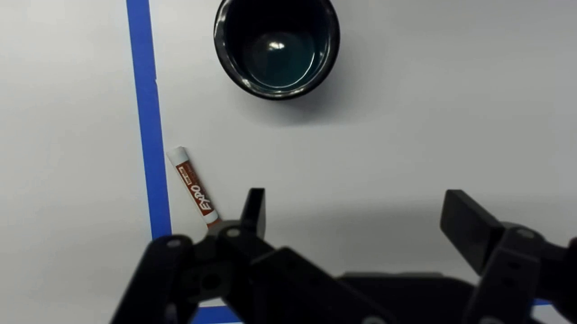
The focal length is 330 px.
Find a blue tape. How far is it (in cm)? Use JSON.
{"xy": [146, 112], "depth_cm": 36.7}
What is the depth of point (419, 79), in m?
0.369
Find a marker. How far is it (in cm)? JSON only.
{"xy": [194, 184], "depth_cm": 37.0}
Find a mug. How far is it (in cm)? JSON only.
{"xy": [280, 58], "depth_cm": 34.9}
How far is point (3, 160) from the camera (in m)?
0.371
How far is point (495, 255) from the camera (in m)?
0.095
